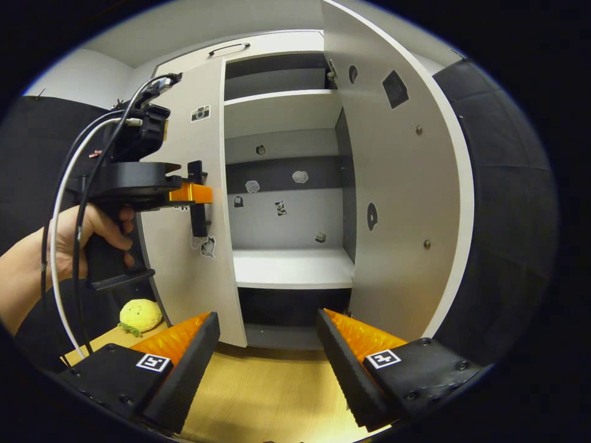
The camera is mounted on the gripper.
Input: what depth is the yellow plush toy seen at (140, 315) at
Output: Roughly 39.8 cm from the viewpoint.
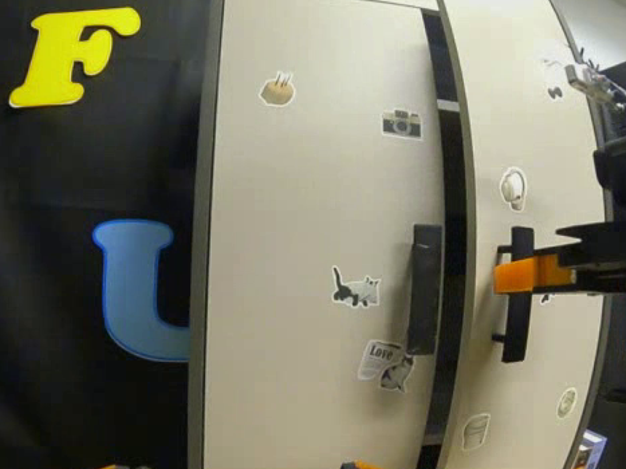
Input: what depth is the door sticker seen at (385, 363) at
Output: Roughly 44.8 cm from the viewpoint.
